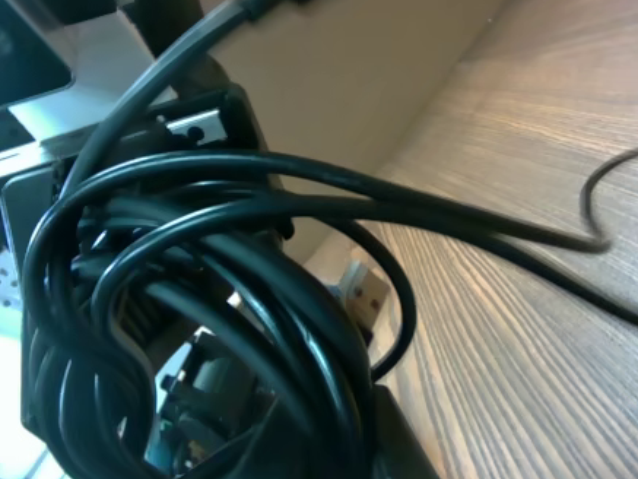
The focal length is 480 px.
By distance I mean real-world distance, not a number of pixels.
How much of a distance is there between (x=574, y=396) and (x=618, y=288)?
72 mm

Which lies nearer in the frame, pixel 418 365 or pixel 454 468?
pixel 454 468

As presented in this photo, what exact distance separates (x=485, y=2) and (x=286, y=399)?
0.908m

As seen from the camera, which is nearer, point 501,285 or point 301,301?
point 301,301

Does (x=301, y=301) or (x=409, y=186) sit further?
(x=409, y=186)

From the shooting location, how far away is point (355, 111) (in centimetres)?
88.2

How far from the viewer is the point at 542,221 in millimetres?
380

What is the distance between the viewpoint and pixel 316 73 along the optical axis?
86.5cm

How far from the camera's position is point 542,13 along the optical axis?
0.637 m

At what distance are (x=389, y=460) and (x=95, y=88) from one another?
134 millimetres

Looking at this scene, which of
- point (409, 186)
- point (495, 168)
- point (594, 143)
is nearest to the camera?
point (594, 143)

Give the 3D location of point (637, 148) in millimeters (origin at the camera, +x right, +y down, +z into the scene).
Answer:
(232, -67, 332)

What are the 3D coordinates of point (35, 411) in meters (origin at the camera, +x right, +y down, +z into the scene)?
(-0.063, 0.038, 0.108)

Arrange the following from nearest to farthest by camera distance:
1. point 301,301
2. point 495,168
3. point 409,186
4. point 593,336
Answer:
point 301,301 < point 593,336 < point 495,168 < point 409,186

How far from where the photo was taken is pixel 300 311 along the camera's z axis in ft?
0.271

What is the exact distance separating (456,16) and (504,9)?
81mm

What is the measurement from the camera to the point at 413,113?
0.879m

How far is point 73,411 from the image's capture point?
105mm

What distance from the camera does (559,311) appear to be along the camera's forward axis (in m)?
0.310

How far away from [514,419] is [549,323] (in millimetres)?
68

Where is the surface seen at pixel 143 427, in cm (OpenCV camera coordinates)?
(-4.2, 4.5, 11.6)

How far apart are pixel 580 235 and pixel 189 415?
337 millimetres

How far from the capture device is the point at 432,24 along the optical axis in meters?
0.828
